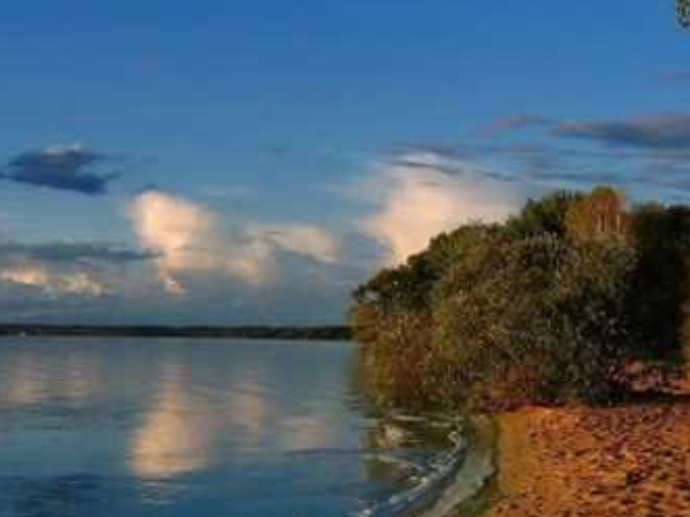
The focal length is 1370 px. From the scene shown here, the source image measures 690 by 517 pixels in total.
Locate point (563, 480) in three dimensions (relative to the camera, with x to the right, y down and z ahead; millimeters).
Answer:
(3599, 3712, 24013)

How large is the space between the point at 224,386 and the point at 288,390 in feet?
17.8

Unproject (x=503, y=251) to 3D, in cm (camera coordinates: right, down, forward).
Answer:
(477, -26, 4329)

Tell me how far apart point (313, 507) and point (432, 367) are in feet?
69.2

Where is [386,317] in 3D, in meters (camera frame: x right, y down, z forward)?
(1.49, 2.26, 53.66)

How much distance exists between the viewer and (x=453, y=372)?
43.9m

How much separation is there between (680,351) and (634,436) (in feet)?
168

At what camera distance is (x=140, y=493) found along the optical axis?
2566 cm

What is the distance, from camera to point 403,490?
26.1 m

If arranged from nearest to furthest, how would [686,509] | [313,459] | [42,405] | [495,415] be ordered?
[686,509], [313,459], [495,415], [42,405]

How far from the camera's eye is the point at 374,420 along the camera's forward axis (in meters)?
45.7

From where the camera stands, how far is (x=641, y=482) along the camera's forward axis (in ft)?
75.7

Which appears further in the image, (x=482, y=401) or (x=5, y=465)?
(x=482, y=401)

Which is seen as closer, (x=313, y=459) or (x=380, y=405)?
(x=313, y=459)

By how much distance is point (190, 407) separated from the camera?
172 ft

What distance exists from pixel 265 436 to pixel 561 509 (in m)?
19.4

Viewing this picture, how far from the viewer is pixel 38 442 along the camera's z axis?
35.6 metres

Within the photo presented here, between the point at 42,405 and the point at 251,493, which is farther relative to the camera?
the point at 42,405

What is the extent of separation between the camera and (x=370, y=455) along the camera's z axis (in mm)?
33275

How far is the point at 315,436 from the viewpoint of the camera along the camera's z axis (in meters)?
39.3

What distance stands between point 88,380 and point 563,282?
41.9 meters

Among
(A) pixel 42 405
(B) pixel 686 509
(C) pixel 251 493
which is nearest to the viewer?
(B) pixel 686 509

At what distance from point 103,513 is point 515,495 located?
6.77 m
